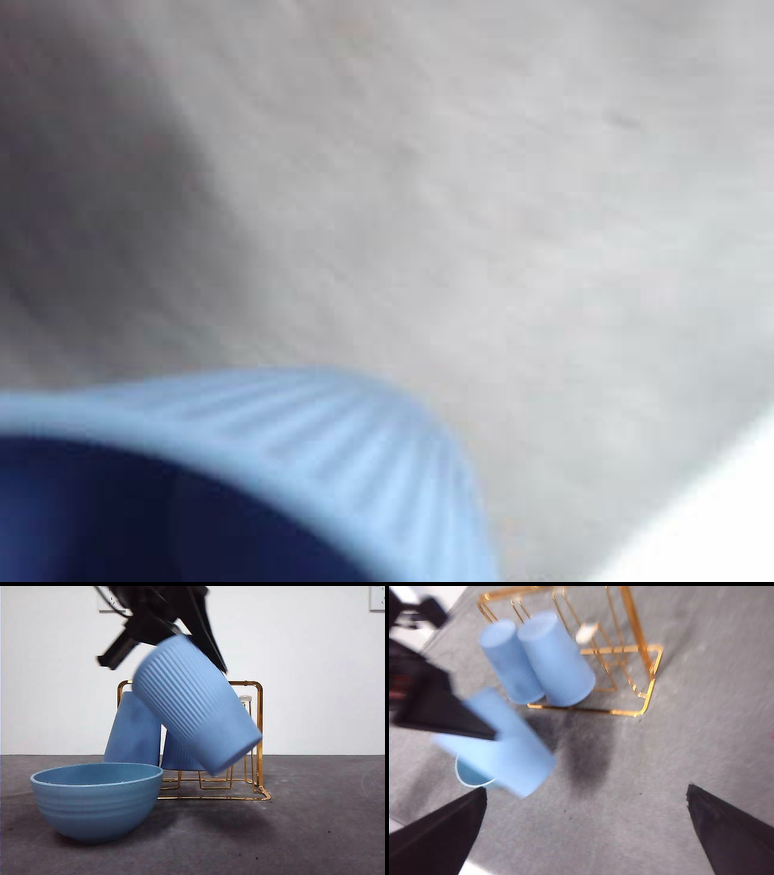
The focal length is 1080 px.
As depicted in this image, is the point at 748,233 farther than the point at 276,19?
Yes

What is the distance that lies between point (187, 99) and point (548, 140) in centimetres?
10.6

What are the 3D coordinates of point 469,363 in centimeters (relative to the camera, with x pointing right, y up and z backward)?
(2.3, -2.0, -30.0)

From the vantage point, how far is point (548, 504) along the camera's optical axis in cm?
31.7

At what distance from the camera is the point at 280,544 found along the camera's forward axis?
18.1 centimetres

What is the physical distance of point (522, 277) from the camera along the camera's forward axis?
30.8 cm

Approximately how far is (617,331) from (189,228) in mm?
138

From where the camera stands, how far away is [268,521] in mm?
182

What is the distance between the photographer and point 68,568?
0.479ft

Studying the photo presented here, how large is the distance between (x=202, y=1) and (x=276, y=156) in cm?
3.8

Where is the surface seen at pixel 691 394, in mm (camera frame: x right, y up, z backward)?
(100, -34, -347)

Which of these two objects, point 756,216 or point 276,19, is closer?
point 276,19

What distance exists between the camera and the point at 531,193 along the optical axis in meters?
0.308

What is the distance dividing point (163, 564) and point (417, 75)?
156 millimetres

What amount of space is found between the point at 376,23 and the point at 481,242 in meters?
0.064

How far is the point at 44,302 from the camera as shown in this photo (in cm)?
24.1

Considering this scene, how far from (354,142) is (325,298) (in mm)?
40

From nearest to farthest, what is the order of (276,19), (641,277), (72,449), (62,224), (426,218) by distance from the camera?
(72,449), (62,224), (276,19), (426,218), (641,277)

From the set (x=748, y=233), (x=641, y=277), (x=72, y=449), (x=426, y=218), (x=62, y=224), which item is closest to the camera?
(x=72, y=449)

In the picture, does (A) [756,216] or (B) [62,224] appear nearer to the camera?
(B) [62,224]

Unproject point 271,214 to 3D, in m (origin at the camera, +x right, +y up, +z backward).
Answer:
(-0.027, 0.018, -0.266)

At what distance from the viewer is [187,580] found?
17.8 centimetres

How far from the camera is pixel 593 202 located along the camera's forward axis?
32.0 centimetres
